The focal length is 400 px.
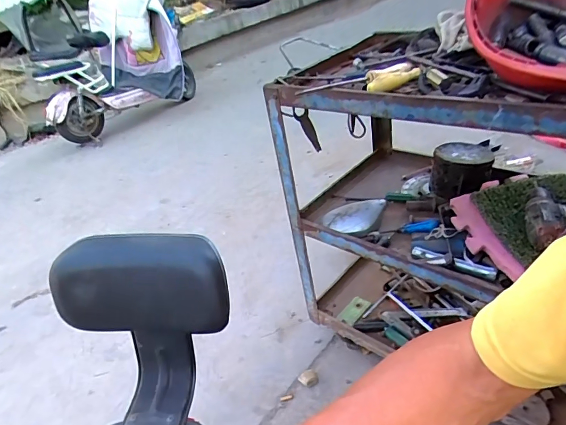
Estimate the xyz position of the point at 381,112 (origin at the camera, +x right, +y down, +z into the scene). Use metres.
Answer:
(0.150, -0.152, 0.608)

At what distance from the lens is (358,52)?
0.894 metres

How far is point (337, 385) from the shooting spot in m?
1.003

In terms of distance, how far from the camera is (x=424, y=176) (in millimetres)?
996

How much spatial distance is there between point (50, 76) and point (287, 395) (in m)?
1.962

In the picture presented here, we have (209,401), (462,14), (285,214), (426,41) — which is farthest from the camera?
(285,214)

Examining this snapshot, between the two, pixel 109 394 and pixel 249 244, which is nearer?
pixel 109 394

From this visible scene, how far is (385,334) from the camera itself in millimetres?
964

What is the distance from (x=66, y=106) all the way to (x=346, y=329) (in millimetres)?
1997

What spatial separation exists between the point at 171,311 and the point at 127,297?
4.4 cm

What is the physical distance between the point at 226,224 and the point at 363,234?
93.5cm

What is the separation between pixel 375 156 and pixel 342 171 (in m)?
0.902

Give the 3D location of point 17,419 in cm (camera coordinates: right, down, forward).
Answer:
(-70.2, 54.7, 105.8)

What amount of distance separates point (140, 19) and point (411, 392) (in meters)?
2.152

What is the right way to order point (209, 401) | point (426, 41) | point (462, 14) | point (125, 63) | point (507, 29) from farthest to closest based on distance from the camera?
point (125, 63), point (209, 401), point (426, 41), point (462, 14), point (507, 29)

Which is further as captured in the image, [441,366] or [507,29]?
[507,29]

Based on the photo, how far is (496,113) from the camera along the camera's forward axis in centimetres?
49.6

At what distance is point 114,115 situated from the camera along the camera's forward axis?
2.406 m

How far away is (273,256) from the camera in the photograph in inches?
57.71

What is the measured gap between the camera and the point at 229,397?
1023mm

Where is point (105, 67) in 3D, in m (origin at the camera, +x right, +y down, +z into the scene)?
(-1.011, -0.826, 2.278)

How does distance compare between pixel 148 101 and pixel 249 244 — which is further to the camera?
pixel 148 101

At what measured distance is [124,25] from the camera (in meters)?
2.056
